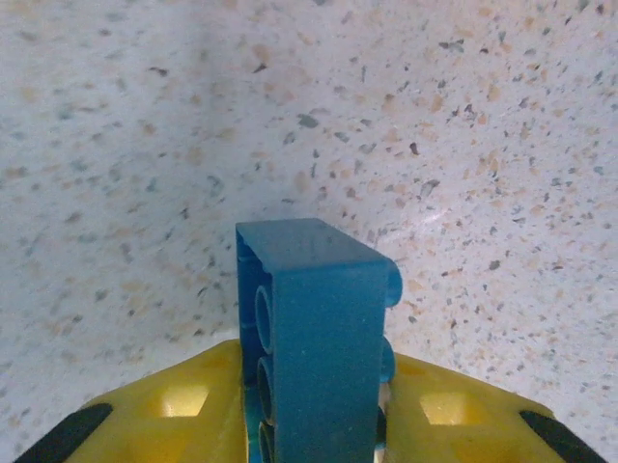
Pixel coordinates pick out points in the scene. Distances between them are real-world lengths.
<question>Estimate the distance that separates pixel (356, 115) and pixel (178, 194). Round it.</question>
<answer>Close to 5 cm.</answer>
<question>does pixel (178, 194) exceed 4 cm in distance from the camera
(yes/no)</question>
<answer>yes</answer>
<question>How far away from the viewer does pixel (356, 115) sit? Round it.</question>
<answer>9 cm.</answer>
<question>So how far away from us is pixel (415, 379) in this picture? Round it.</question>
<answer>It's about 7 cm away.</answer>
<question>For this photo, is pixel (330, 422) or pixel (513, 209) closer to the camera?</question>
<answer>It looks like pixel (330, 422) is nearer.</answer>
